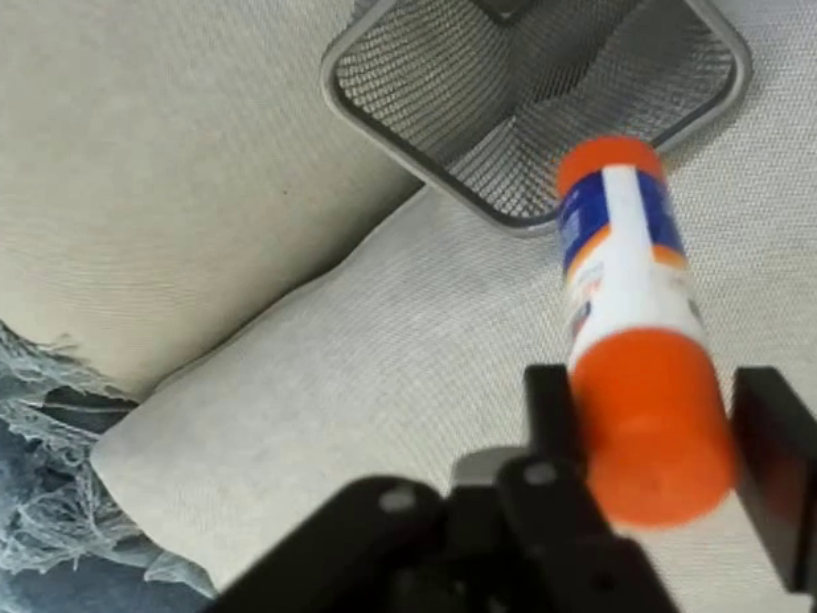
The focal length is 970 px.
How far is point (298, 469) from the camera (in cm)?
50.3
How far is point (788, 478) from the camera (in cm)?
13.9
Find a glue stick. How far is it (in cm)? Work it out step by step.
Position in the image: (632, 282)
Edges: (571, 345), (701, 319)
Apparent size = sqrt((701 - 571)^2 + (345 - 319)^2) = 133 px
Real size: about 2.5 cm
Depth = focal length * real size / apparent size = 970 * 2.5 / 133 = 18.2 cm
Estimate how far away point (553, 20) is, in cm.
35.2
